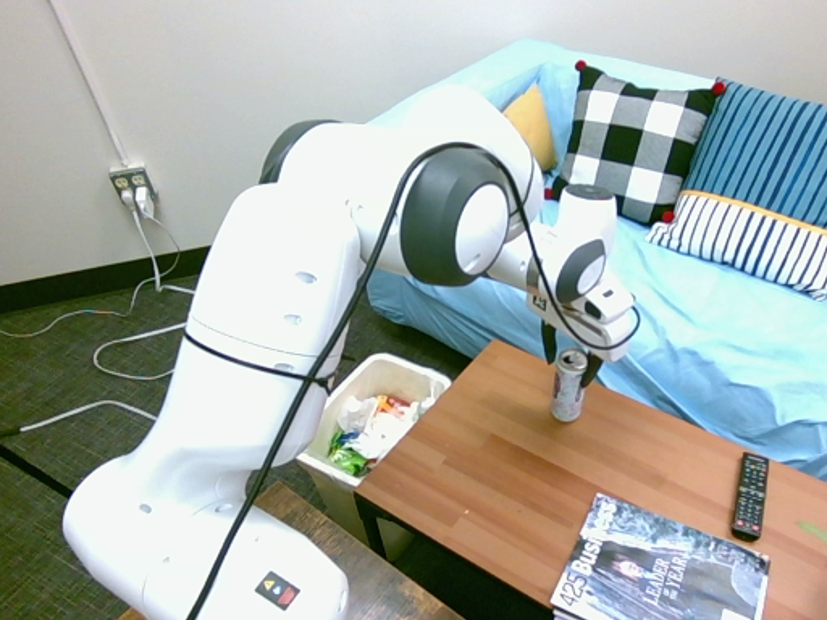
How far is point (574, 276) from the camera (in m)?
0.835
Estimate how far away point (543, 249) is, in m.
0.840
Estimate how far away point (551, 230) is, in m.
0.858
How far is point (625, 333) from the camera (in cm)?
96.6
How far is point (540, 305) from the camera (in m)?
1.070
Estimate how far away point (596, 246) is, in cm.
85.3
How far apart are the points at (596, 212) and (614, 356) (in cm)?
22.7
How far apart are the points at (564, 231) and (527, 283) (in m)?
0.083
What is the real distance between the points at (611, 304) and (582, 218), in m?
0.146
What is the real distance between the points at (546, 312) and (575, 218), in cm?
23.6
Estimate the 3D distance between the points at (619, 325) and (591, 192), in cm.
20.2
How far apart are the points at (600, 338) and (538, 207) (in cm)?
37.3
